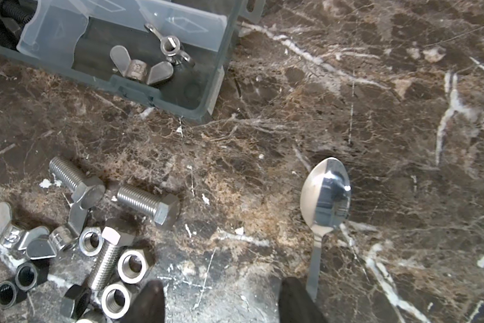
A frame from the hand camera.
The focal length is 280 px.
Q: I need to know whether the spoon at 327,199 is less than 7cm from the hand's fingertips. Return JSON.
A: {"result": false}
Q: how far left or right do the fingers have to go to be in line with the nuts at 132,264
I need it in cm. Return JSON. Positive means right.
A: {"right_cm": -7.3}
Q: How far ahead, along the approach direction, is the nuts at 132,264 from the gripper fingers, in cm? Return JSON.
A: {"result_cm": 9.7}
